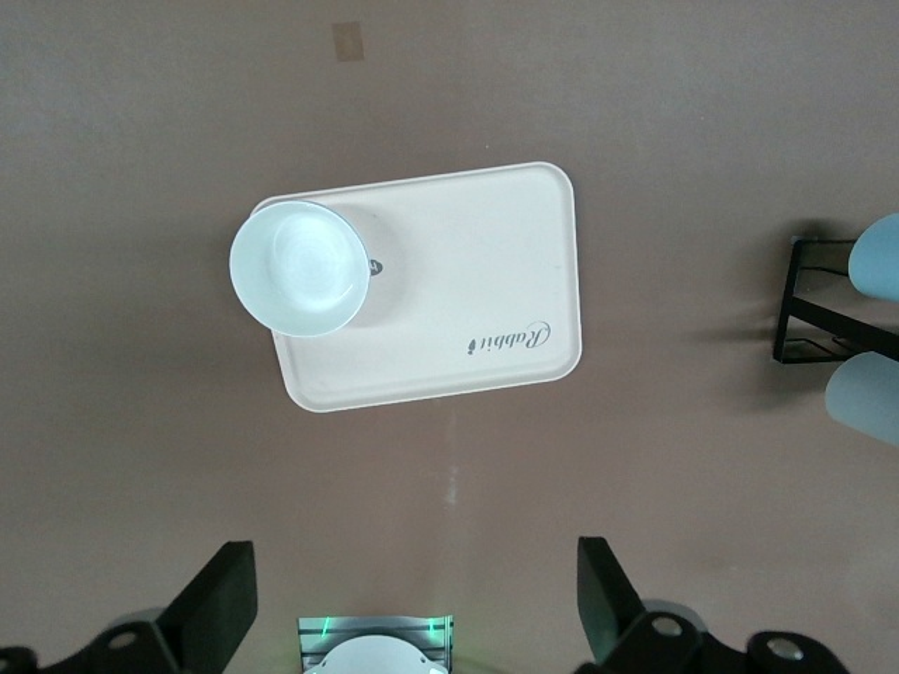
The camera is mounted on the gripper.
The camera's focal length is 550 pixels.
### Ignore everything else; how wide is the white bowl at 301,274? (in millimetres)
Just about 118 mm.

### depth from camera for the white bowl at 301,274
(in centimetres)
Roughly 51 cm from the viewpoint.

